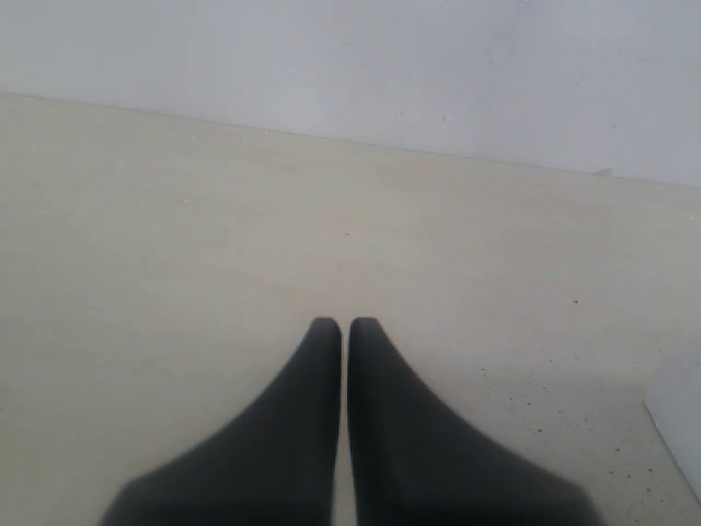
1. Along the viewing direction, how far away is the surface at <231, 161> (meters)? Number only.
0.590
2. Along the viewing direction, how far away is the surface at <53, 372> (meters)? Number only.
0.329
3. Along the viewing direction, how far away is the surface at <150, 233> (meters)? Number only.
0.458
4. Along the viewing direction, how far away is the surface at <617, 411> (meters)? Number only.
0.368
